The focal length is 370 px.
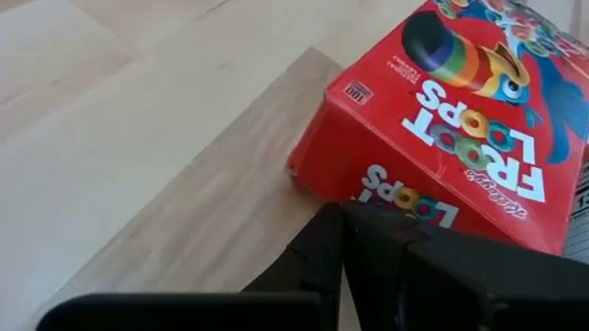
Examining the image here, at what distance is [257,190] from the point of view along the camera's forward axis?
0.12m

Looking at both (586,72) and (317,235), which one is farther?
(586,72)

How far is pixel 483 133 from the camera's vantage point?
106 millimetres

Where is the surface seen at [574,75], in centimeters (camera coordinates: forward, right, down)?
(13.6, 10.6, -3.4)

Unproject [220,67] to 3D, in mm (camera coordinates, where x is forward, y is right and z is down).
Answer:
(148, -29, -39)

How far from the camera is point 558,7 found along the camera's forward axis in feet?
0.92

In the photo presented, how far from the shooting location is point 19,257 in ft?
0.32

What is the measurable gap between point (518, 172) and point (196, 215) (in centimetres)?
9.4

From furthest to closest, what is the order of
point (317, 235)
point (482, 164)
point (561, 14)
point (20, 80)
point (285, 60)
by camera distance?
1. point (561, 14)
2. point (285, 60)
3. point (20, 80)
4. point (482, 164)
5. point (317, 235)

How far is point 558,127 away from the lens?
0.382 ft

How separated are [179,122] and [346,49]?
9.0 cm

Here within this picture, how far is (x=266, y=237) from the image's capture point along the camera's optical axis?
0.12 meters

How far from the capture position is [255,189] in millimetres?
125

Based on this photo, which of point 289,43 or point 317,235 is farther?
point 289,43

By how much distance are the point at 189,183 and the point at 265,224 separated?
27 millimetres

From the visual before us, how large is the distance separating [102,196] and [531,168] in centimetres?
12.4

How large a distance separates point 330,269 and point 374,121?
4.6 cm

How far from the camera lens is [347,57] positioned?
0.17 meters

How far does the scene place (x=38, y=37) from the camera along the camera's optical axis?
131mm

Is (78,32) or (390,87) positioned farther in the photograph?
(78,32)

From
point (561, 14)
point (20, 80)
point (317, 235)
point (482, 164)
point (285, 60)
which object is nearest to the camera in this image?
point (317, 235)

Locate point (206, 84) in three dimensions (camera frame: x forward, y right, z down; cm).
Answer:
(14.2, -3.3, -3.1)

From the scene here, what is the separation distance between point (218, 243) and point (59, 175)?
50mm
